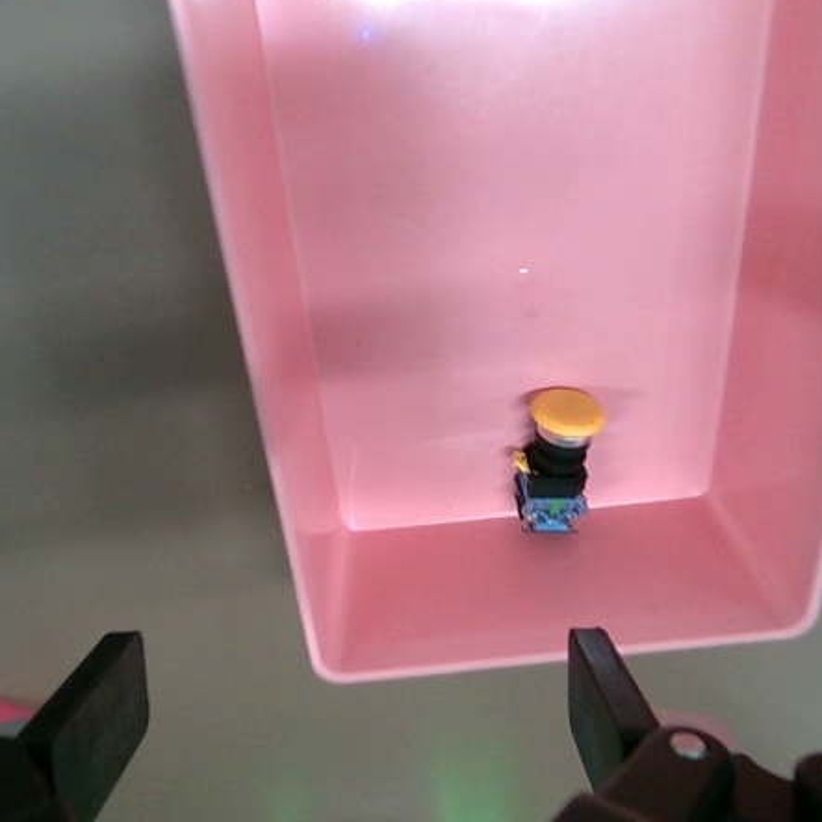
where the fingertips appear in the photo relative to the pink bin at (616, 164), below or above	Below
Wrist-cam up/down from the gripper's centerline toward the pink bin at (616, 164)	Up
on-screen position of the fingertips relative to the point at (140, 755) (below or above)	Above
